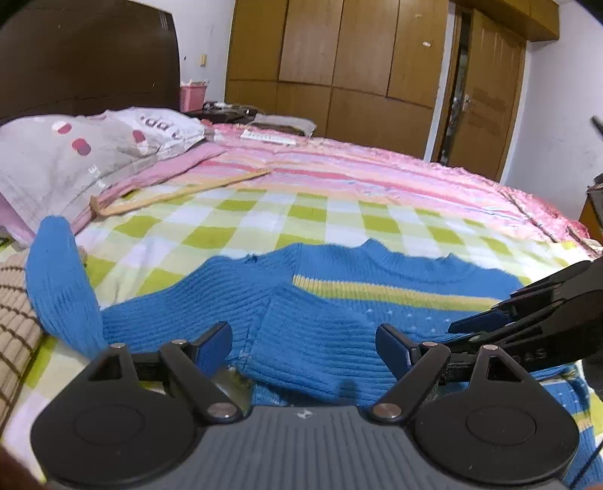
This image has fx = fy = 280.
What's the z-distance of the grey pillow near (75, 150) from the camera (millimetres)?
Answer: around 304 millimetres
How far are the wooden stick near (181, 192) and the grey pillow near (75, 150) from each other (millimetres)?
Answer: around 214 millimetres
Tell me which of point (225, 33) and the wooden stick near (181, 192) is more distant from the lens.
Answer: point (225, 33)
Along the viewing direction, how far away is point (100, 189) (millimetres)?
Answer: around 344 millimetres
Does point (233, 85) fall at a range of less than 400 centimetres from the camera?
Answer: yes
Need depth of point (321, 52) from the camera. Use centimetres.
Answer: around 168.4 centimetres
